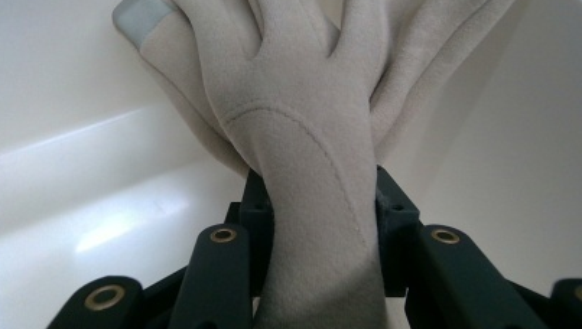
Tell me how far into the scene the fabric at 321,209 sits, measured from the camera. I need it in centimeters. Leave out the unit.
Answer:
7.8
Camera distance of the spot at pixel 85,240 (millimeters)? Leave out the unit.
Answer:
171
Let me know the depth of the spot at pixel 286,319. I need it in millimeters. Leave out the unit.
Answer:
69
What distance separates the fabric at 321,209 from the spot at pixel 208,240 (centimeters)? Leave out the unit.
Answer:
2.8
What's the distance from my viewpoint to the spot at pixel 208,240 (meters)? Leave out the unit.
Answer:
0.069
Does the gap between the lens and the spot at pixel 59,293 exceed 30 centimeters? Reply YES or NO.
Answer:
NO
